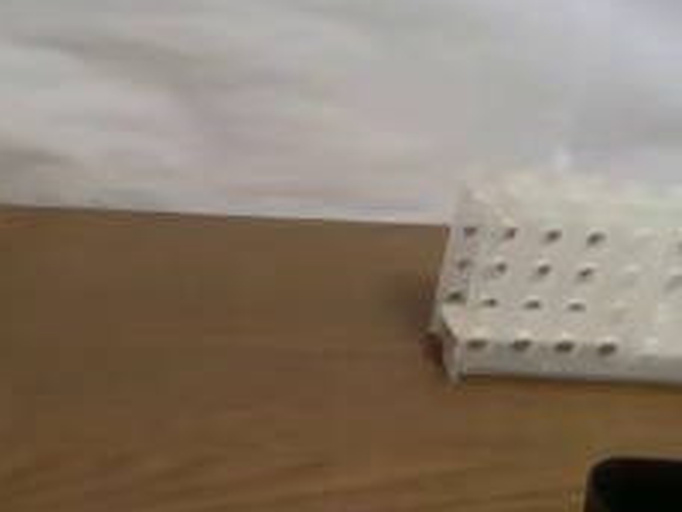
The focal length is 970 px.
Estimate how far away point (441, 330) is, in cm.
49.4
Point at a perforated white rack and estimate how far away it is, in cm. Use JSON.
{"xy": [617, 279], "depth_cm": 46.8}
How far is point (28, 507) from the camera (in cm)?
37.9
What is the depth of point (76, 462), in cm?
40.6
